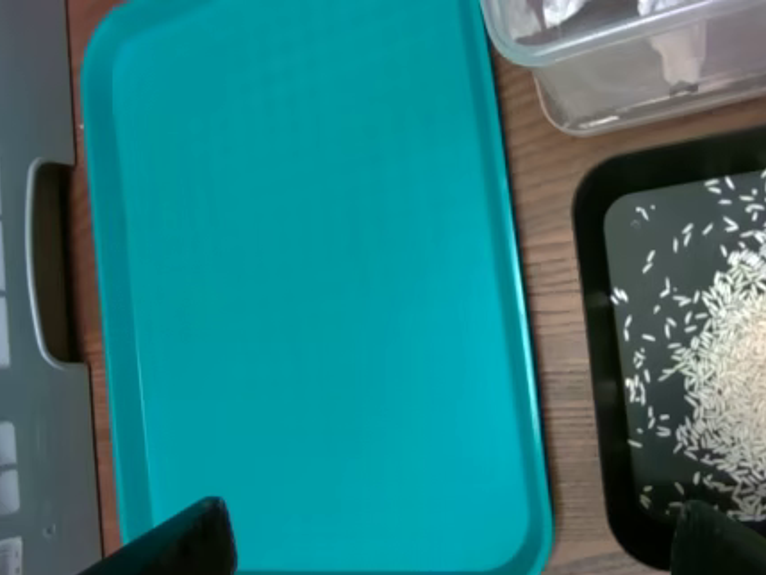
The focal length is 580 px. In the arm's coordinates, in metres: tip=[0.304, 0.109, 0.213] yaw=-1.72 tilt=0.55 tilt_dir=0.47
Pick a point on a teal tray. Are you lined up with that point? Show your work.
Teal tray: pixel (322, 368)
Going straight down, the gripper lands at: (591, 392)
Offset right in the picture ~ -0.164 m
Offset up in the picture ~ 0.006 m
Picture right, in the arm's axes = (cos(yaw), sin(yaw)) = (cos(-1.72), sin(-1.72)) = (-0.149, -0.989)
Picture up, in the arm's axes = (-sin(yaw), cos(yaw)) = (0.989, -0.149)
Move = offset right * picture right + offset up * picture up = -0.164 * (-0.149, -0.989) + 0.006 * (0.989, -0.149) = (0.030, 0.161) m
New position = tip + move = (0.304, 0.109) + (0.030, 0.161) = (0.334, 0.270) m
Distance to move = sqrt(0.030**2 + 0.161**2) = 0.164 m
Lined up (within 0.02 m)? 0.164 >= 0.02, so no
